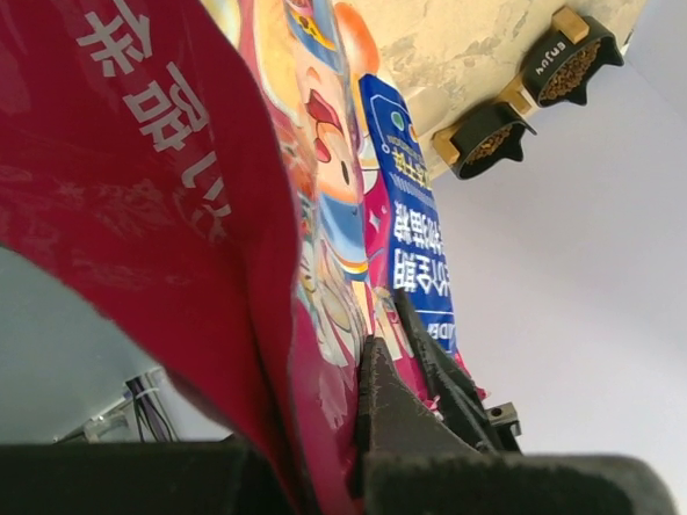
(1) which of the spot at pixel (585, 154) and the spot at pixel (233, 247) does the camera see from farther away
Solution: The spot at pixel (585, 154).
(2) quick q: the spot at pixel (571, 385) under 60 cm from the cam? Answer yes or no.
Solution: No.
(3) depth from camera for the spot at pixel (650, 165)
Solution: 81.3 cm.
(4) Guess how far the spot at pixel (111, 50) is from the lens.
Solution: 11.4 cm.
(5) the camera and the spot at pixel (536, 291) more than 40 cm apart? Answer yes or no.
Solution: Yes.
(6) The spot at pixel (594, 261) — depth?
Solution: 79.3 cm.
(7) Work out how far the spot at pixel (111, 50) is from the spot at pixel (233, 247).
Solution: 5.3 cm.
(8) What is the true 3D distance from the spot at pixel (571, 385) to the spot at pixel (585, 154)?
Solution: 39.7 cm.
